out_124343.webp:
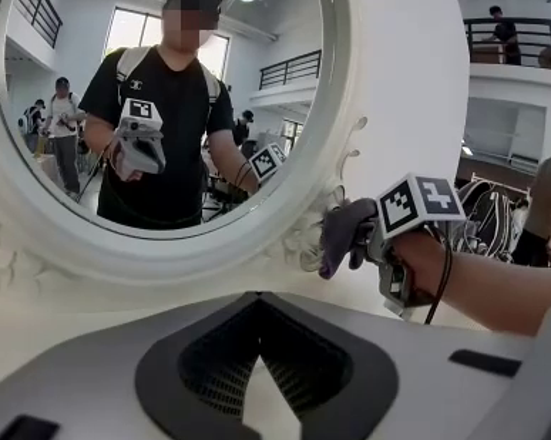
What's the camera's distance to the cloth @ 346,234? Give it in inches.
14.5
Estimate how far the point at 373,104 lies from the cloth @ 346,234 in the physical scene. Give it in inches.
9.5
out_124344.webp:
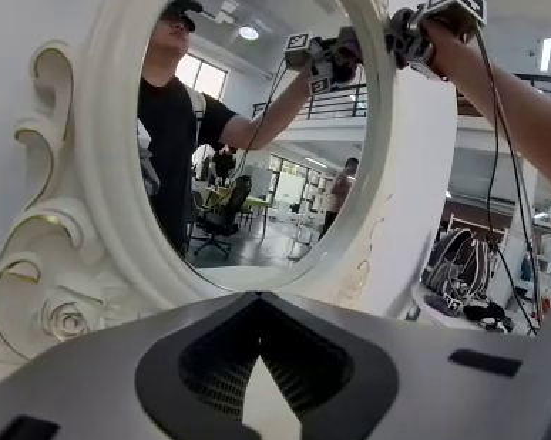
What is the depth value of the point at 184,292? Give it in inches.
8.3
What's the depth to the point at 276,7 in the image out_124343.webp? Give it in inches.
152.3
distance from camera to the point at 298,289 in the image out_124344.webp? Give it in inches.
14.6
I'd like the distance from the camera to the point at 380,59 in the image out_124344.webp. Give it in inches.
14.0
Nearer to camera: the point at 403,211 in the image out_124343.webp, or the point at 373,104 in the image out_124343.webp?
point at 403,211 in the image out_124343.webp
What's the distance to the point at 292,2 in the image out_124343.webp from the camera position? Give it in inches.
144.3
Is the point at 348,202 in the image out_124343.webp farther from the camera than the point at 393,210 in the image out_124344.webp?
nope
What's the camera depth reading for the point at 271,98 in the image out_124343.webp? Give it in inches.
215.0
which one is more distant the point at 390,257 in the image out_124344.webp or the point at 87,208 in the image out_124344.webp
point at 390,257 in the image out_124344.webp
